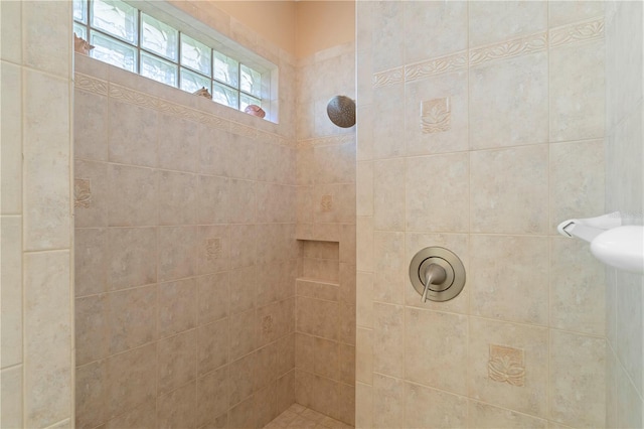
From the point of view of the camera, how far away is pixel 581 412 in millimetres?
839

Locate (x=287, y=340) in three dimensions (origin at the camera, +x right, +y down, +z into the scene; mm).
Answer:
(-254, 923, 2340)

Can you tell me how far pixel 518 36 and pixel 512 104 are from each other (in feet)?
0.63

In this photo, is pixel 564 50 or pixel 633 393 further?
pixel 564 50

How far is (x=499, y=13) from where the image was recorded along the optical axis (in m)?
0.95

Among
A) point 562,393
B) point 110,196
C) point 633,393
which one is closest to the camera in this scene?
point 633,393

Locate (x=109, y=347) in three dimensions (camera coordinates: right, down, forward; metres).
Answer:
(-0.93, 0.58, 1.39)

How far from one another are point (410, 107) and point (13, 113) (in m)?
1.00

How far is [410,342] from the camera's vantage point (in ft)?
3.55

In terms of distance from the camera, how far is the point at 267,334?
2.17 metres

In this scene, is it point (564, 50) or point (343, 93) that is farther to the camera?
point (343, 93)

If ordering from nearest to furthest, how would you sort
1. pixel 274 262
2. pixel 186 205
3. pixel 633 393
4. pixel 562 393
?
pixel 633 393
pixel 562 393
pixel 186 205
pixel 274 262

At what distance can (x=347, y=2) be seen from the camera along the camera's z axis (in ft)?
7.43

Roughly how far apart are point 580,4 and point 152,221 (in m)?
1.75

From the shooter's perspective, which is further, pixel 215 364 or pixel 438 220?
pixel 215 364

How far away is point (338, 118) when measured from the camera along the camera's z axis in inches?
80.9

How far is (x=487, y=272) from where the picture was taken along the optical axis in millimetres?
962

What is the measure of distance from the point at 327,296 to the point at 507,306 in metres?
1.47

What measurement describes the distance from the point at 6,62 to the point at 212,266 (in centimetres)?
140

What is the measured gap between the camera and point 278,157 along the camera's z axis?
2.27 metres

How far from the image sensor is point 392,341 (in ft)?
3.66

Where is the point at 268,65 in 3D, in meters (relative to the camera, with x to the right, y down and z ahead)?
(-0.38, -1.05, 2.27)

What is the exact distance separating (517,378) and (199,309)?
4.87ft
